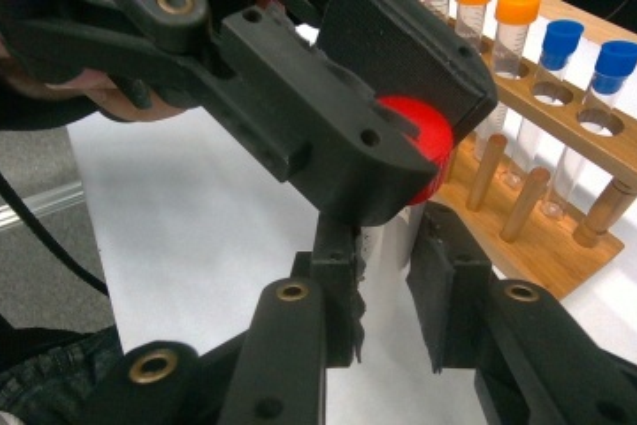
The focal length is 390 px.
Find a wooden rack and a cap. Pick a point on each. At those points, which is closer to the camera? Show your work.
Wooden rack: at (556, 252), depth ~ 22.8 cm
Cap: at (563, 32), depth ~ 18.3 cm
Depths: 18.3 < 22.8
Closer: cap
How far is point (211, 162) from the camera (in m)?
0.305
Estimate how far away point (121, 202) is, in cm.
28.0
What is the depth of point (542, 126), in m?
0.205
